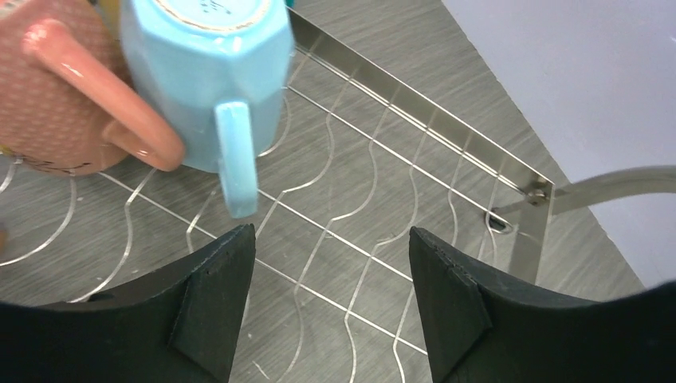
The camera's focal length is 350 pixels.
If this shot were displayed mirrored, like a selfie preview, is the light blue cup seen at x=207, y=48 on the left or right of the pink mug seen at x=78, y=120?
Left.

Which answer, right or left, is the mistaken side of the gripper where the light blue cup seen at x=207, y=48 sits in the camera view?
Right.

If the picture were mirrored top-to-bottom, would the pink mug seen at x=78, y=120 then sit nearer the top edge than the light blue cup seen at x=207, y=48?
Yes.

